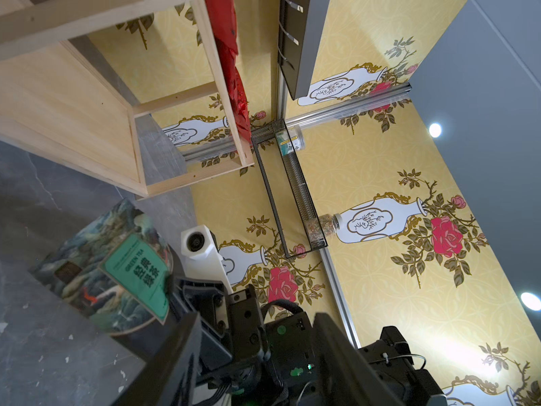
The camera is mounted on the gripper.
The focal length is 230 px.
The spot at pixel column 174, row 126 closer than 100 centimeters to the lens?
A) Yes B) No
A
Which one is more in the foreground, the spot at pixel column 164, row 296 or the spot at pixel column 365, row 333?
A) the spot at pixel column 164, row 296 B) the spot at pixel column 365, row 333
A
What distance separates the spot at pixel column 477, row 25 from the camera?
A) 131 centimeters B) 249 centimeters C) 69 centimeters D) 473 centimeters
C
Give me the range from the camera to the spot at pixel column 172, row 61.
A) 52 centimeters B) 25 centimeters C) 36 centimeters
A
What's the depth of the spot at pixel column 348, row 128 in this frame?
A) 48 centimeters B) 94 centimeters
B
i need the depth for the spot at pixel column 124, row 41
A) 4 centimeters B) 10 centimeters C) 21 centimeters D) 44 centimeters
D
Compute the norm of the vector from the spot at pixel column 174, row 126 to the spot at pixel column 365, row 333.
A) 45 centimeters B) 88 centimeters
B
